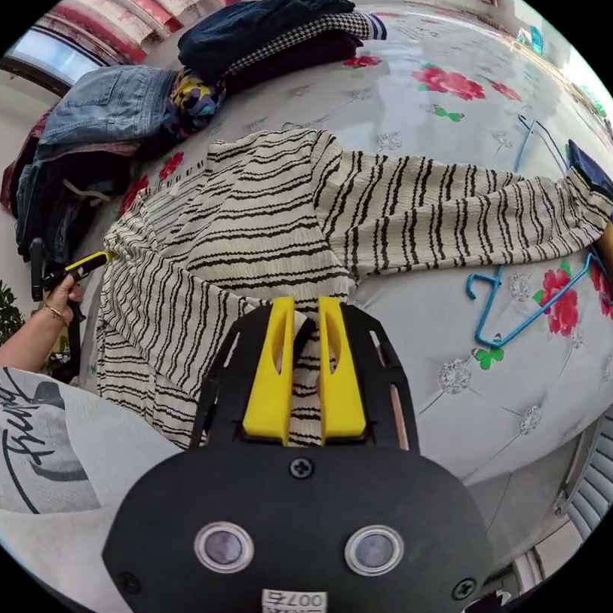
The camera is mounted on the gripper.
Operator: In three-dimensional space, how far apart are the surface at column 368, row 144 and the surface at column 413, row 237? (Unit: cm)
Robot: 14 cm.
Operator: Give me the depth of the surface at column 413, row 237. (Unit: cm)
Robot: 18 cm.
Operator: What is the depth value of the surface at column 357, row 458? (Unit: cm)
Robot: 5 cm.
